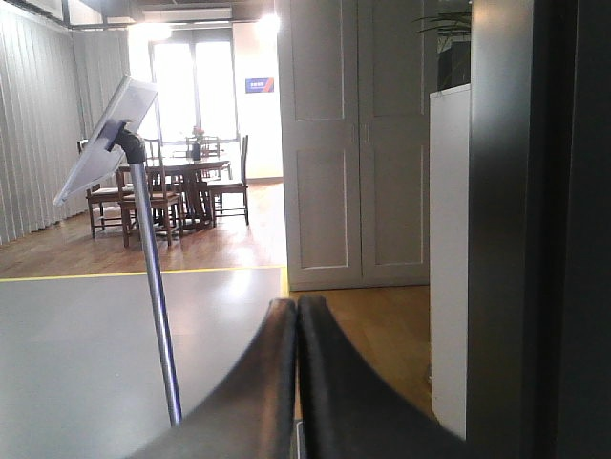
For the spot at pixel x=120, y=323 and the spot at pixel x=99, y=386, whose distance to the camera is larger?

The spot at pixel x=120, y=323

nearer the camera? the spot at pixel x=98, y=345 or the spot at pixel x=127, y=305

The spot at pixel x=98, y=345

What's the spatial distance between the spot at pixel x=131, y=327 and the spot at pixel x=456, y=96?

2.0 m

Report the depth value at the spot at pixel x=406, y=210.

2.6 m

